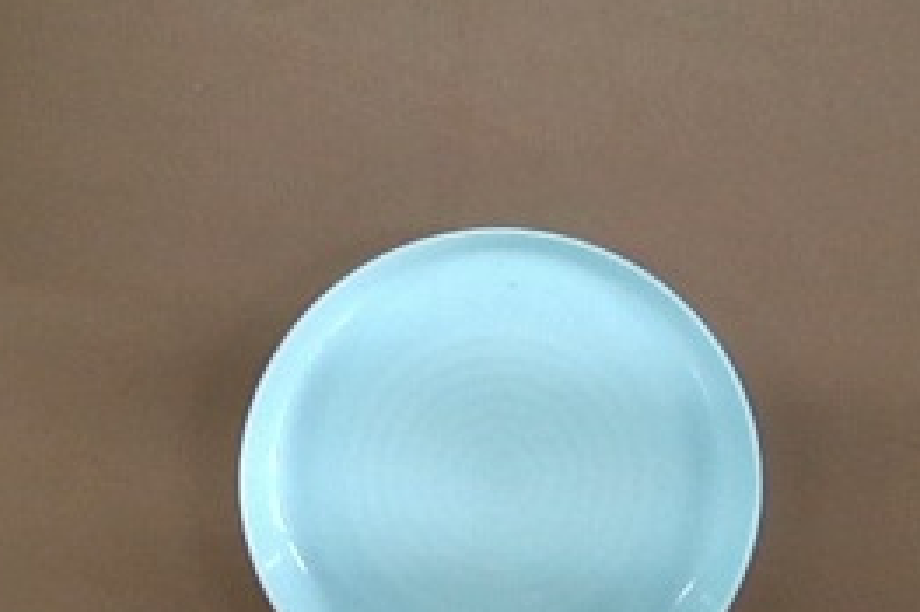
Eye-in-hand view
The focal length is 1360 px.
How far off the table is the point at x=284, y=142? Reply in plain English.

It's 0.0 centimeters up.

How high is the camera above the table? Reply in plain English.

It's 48.6 centimeters up.

